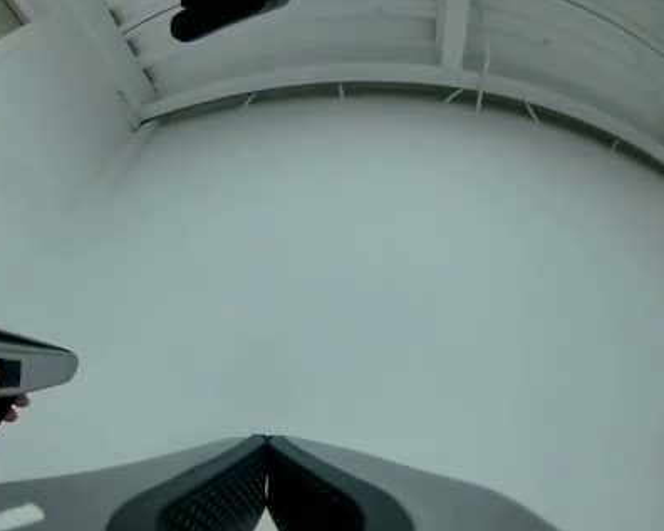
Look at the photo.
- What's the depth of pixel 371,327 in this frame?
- around 65.0 centimeters
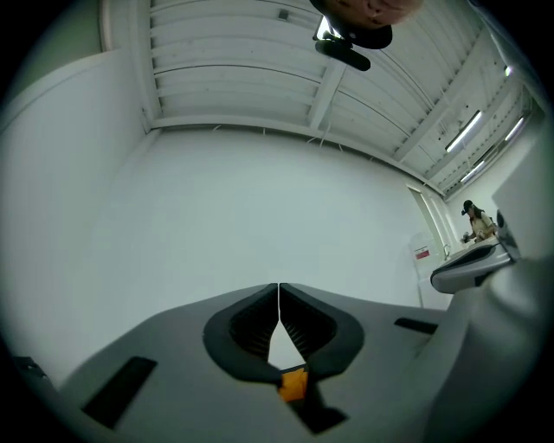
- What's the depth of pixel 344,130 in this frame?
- around 147.6 centimeters
